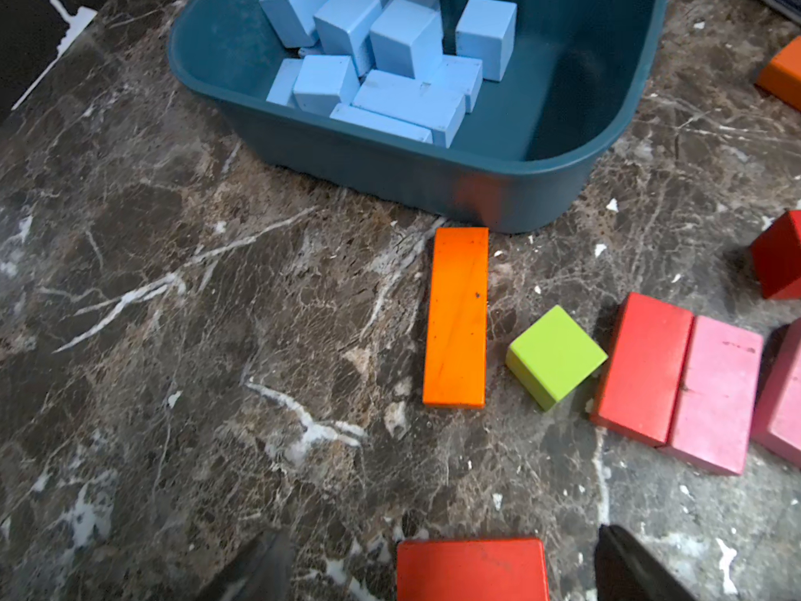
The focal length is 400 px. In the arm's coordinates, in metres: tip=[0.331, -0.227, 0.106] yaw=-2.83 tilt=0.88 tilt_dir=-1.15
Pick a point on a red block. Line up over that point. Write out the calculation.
Red block: pixel (474, 584)
Spot straight below the gripper: (460, 522)
Offset right in the image: about 0.005 m
Offset up in the image: about -0.020 m
Image right, in the arm's axes = (cos(yaw), sin(yaw)) = (cos(-2.83), sin(-2.83)) = (-0.952, -0.307)
Image up, in the arm's axes = (-sin(yaw), cos(yaw)) = (0.307, -0.952)
Move = offset right * image right + offset up * image up = 0.005 * (-0.952, -0.307) + (-0.020) * (0.307, -0.952) = (-0.011, 0.018) m
Target = tip + move = (0.331, -0.227) + (-0.011, 0.018) = (0.320, -0.209) m
Distance to move = sqrt((-0.011)^2 + 0.018^2) = 0.021 m
Already lined up (within 0.02 m)? 0.021 >= 0.02, so no
